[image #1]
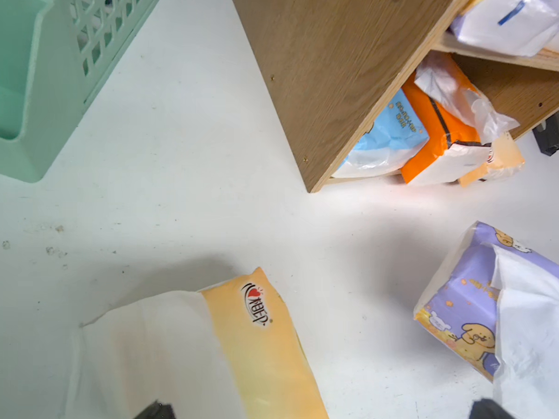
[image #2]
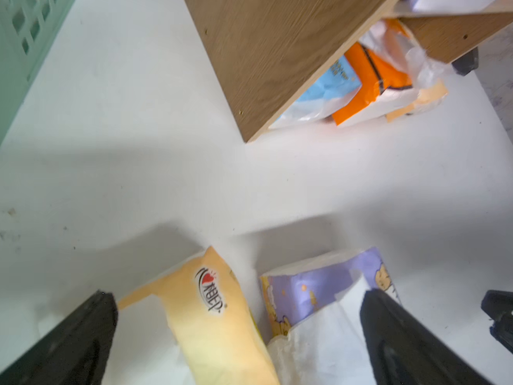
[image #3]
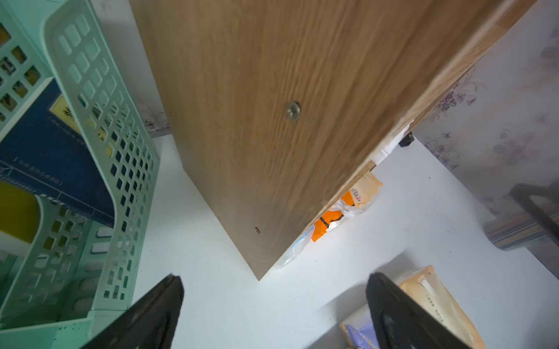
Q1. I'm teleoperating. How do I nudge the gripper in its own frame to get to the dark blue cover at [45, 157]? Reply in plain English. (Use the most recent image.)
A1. My fingers reach the dark blue cover at [45, 157] once I move 10.5 inches to the left, 0.1 inches up and 5.7 inches forward.

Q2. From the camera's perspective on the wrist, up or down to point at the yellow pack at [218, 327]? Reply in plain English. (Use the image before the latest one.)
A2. To be aimed dead at the yellow pack at [218, 327], I should move in my camera view down.

